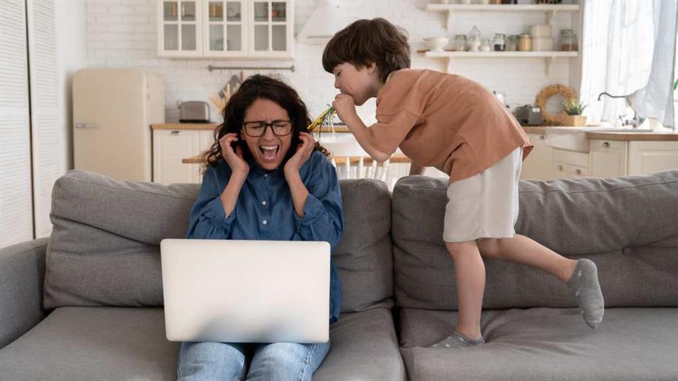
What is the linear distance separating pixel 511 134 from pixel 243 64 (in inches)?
196

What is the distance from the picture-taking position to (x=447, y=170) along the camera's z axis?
6.86ft

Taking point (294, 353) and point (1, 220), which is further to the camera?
point (1, 220)

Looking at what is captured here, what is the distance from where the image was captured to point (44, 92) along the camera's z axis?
5.40m

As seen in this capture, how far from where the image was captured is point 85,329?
1863mm

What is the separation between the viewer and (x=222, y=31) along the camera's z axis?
640 cm

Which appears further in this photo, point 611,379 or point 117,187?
point 117,187

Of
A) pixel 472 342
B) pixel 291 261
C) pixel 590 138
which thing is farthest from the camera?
pixel 590 138

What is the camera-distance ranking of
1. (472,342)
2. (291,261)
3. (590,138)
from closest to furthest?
(291,261), (472,342), (590,138)

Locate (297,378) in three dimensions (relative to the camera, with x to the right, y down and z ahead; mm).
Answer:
(-90, 410, 1518)

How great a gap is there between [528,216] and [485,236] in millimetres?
235

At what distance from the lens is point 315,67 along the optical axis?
6707 mm

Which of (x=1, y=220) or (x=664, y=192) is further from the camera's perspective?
(x=1, y=220)

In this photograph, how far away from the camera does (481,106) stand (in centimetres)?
203

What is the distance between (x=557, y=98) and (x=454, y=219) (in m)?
5.18

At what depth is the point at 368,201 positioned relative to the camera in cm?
211

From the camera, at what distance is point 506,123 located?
6.67 feet

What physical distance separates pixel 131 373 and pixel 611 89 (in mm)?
4874

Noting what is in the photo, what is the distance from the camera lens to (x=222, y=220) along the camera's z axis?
6.19 ft

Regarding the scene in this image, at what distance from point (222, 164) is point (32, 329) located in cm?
69

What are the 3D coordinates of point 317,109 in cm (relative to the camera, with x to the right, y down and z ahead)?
(-21, -79, 675)

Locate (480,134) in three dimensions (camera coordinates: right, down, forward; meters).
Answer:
(0.41, -0.16, 2.00)

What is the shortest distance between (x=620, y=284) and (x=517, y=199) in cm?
41
